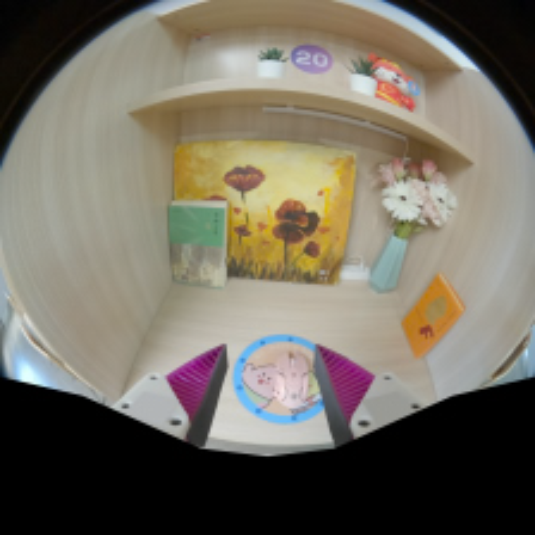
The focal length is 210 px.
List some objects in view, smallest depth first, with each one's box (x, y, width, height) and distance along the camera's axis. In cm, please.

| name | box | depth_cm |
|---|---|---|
| round blue coaster | [232, 334, 93, 91] | 35.8 |
| orange book | [401, 275, 65, 83] | 37.0 |
| flower bouquet | [370, 158, 86, 133] | 38.8 |
| yellow flower painting | [174, 141, 182, 143] | 52.9 |
| green book | [170, 201, 57, 86] | 53.0 |
| teal vase | [370, 234, 38, 60] | 54.2 |
| white power strip | [339, 265, 31, 14] | 66.0 |

